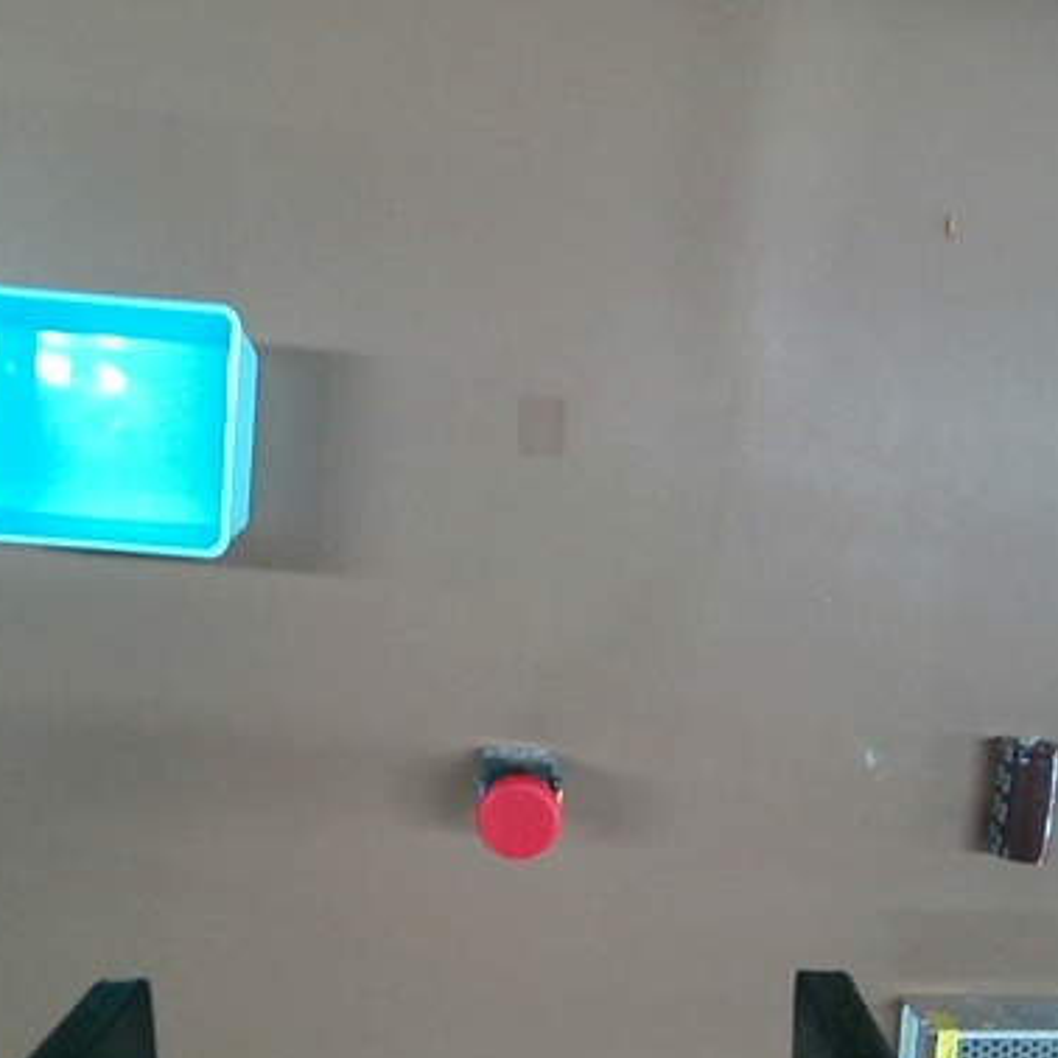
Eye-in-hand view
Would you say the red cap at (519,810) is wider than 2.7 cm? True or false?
True.
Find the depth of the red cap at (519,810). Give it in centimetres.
48.7 cm.
